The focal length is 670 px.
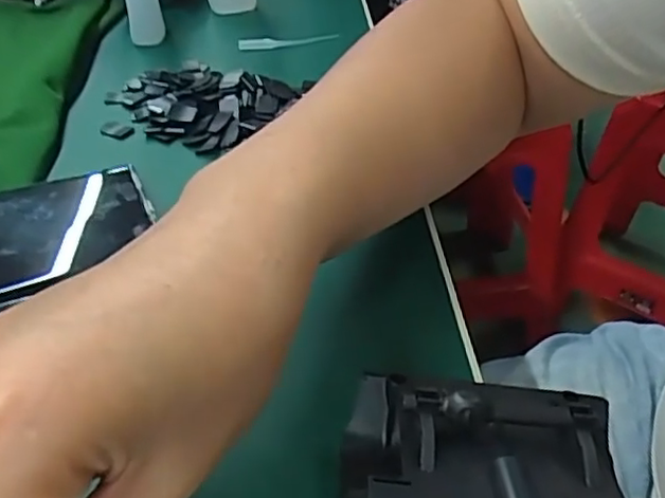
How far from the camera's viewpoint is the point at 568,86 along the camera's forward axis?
281mm

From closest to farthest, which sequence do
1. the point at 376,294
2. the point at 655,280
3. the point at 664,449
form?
the point at 376,294, the point at 664,449, the point at 655,280

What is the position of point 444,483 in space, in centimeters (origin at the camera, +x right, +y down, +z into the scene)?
(2.6, 5.4, 15.5)

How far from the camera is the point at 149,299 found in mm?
138

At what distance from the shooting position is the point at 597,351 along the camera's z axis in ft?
1.32

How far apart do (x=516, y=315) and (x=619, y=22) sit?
3.199 ft

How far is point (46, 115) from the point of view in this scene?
33.9cm

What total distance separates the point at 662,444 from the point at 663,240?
1235 mm

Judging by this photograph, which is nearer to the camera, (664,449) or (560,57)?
(560,57)

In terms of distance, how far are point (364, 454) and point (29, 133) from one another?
0.23 m

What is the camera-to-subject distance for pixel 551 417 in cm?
16.9

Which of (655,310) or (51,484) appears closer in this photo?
(51,484)

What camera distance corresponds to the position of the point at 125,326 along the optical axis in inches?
5.16

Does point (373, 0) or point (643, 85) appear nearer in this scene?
point (643, 85)

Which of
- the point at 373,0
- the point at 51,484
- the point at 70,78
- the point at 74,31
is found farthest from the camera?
the point at 373,0

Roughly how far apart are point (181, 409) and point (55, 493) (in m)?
0.03

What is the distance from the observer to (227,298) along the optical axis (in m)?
0.14

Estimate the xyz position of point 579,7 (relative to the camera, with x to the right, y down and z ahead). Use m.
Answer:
(0.089, -0.087, 0.238)

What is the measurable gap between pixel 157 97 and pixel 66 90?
0.05 meters

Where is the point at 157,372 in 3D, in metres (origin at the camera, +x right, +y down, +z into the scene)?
(-0.034, 0.024, 0.130)

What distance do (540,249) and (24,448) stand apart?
1.07 metres

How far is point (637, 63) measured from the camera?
0.24 metres

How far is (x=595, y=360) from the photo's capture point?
1.295 feet
